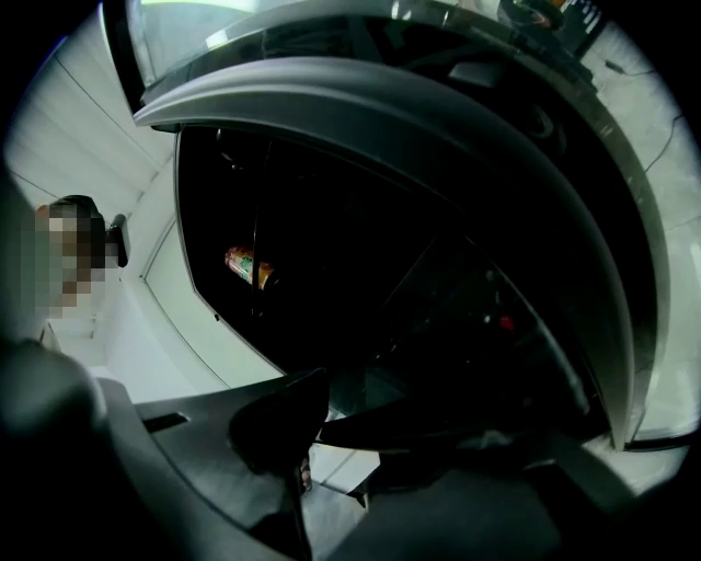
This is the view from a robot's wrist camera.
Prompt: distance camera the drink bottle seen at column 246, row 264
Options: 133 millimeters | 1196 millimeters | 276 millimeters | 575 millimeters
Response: 276 millimeters

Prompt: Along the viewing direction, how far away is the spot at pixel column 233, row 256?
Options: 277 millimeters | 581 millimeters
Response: 277 millimeters

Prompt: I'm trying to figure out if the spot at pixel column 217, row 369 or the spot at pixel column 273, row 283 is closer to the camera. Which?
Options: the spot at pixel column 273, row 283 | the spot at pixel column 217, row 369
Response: the spot at pixel column 273, row 283

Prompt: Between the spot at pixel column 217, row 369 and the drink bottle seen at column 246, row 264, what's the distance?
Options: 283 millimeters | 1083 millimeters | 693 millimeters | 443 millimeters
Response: 1083 millimeters

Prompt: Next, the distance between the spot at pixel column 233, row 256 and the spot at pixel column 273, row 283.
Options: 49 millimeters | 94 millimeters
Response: 94 millimeters

